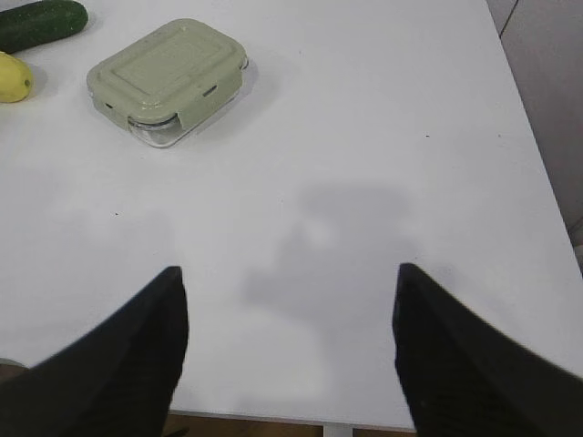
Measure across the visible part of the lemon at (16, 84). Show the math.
Real span ~ 4.2 cm
Edge pixels: (16, 58), (16, 101)
Apparent span = 101 - 58 = 43 px
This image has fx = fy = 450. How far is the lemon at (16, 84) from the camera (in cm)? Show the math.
Depth = focal length * real span / apparent span = 450 * 4.2 / 43 = 44.0 cm
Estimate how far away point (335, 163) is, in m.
0.44
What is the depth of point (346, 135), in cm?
46.7
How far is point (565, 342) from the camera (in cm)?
35.2
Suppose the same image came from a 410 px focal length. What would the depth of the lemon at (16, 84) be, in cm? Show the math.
Depth = focal length * real span / apparent span = 410 * 4.2 / 43 = 40.0 cm
